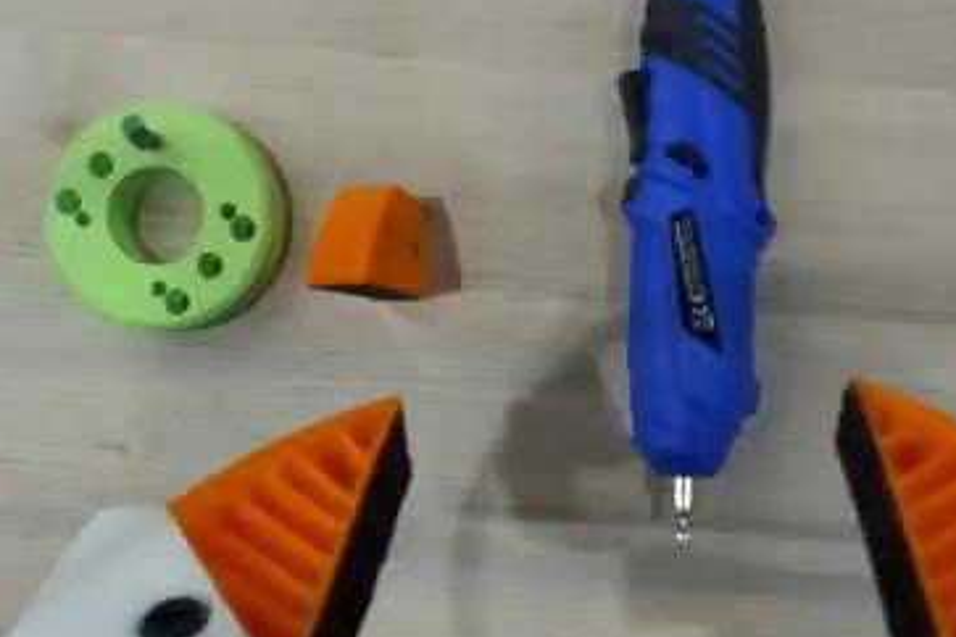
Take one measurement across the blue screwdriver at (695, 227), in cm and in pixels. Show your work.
Actual size ≈ 5.3 cm
Endpoints: (633, 229), (773, 226)
Size in the image = √((773 - 633)² + (229 - 226)²) = 140 px
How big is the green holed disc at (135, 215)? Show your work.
Actual size ≈ 9.1 cm
Endpoints: (46, 215), (283, 215)
Size in the image = 283 - 46 = 237 px
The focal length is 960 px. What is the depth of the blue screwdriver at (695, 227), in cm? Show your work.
Distance from the camera = focal length · actual size / size in the image = 960 · 5.3 / 140 = 36.3 cm
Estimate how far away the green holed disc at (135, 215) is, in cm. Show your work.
Distance from the camera = focal length · actual size / size in the image = 960 · 9.1 / 237 = 36.9 cm
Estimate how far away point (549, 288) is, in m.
0.386
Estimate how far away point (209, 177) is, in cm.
36.9
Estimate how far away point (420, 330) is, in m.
0.388
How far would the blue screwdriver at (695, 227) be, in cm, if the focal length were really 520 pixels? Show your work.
Distance from the camera = focal length · actual size / size in the image = 520 · 5.3 / 140 = 19.7 cm
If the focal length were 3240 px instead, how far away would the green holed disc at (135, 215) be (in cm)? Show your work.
Distance from the camera = focal length · actual size / size in the image = 3240 · 9.1 / 237 = 124.4 cm
